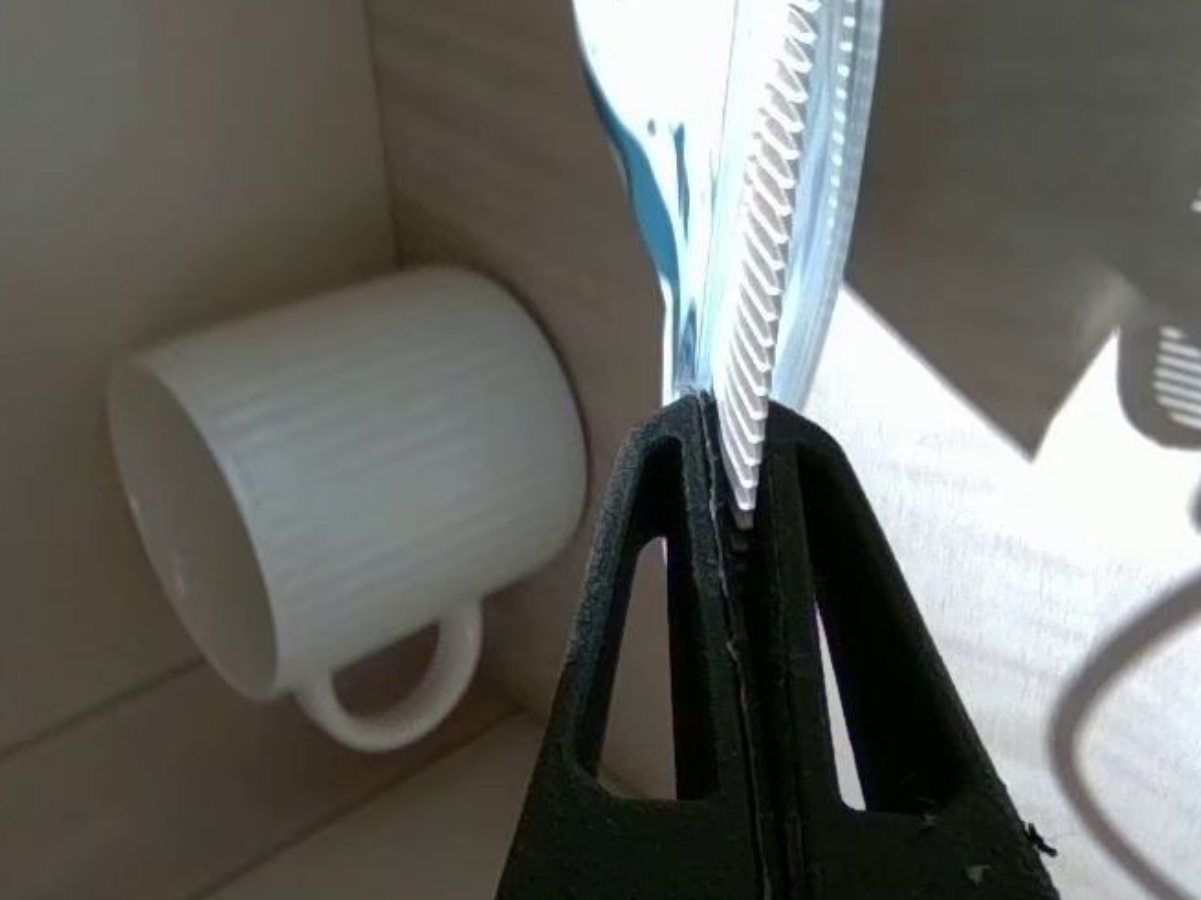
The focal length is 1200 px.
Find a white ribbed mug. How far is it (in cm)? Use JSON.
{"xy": [363, 479], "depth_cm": 28.0}
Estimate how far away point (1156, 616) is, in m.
0.209
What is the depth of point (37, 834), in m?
0.328
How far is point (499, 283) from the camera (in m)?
0.325
